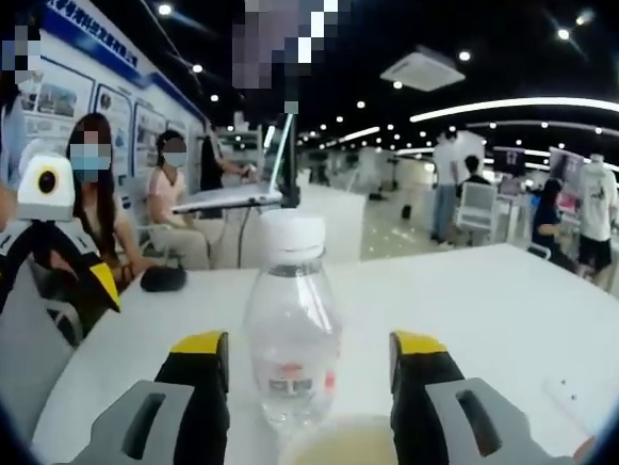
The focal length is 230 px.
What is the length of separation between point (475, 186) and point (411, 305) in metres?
2.379

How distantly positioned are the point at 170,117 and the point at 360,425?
3853mm

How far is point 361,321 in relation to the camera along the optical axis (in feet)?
0.970

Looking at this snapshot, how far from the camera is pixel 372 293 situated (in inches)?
14.57

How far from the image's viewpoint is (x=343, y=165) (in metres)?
4.721

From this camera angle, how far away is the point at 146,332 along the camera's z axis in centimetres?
23.0

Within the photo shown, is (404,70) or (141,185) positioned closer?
(141,185)

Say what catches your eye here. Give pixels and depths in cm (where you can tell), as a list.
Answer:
- laptop (228, 197): 52.1 cm
- white table (494, 306): 28.9 cm
- clear water bottle (294, 337)

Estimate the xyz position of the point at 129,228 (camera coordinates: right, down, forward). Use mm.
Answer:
(-643, -17, 621)

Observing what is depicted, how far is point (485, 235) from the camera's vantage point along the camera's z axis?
2096 millimetres

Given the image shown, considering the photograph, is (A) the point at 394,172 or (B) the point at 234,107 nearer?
(B) the point at 234,107

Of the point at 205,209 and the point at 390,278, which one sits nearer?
the point at 390,278

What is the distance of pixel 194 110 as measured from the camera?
3.632 m

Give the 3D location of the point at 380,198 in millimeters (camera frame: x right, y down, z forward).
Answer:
(1608, -761, 4892)

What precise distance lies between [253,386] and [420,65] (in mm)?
3311

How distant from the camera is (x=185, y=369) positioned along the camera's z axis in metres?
0.062

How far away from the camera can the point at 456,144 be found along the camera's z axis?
2.652 metres

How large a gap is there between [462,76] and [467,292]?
326.4cm
